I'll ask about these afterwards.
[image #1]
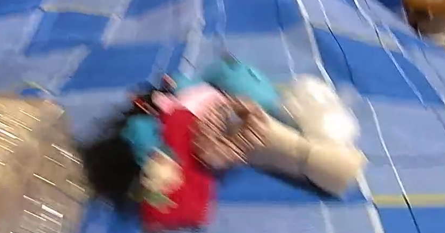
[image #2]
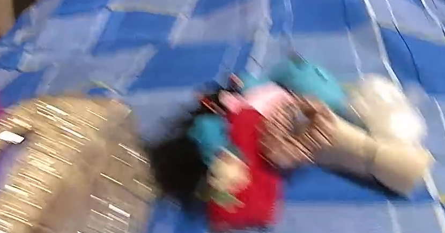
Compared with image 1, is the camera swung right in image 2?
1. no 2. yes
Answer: 1. no
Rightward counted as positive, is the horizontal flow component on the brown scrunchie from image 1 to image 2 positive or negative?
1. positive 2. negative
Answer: 1. positive
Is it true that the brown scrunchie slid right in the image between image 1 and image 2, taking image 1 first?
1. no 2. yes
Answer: 2. yes
